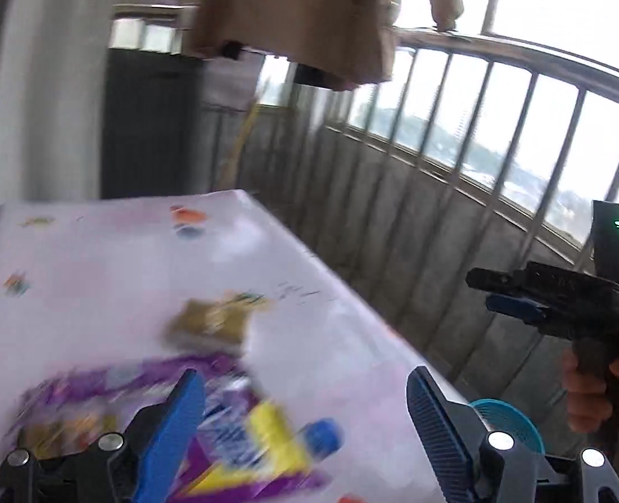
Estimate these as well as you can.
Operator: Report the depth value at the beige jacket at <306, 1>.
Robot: 719 mm.
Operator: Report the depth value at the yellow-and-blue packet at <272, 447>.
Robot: 175 mm.
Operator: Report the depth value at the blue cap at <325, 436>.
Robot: 256 mm.
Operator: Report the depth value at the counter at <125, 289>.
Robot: 387 mm.
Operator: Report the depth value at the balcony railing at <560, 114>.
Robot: 677 mm.
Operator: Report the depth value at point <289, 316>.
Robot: 419 mm.
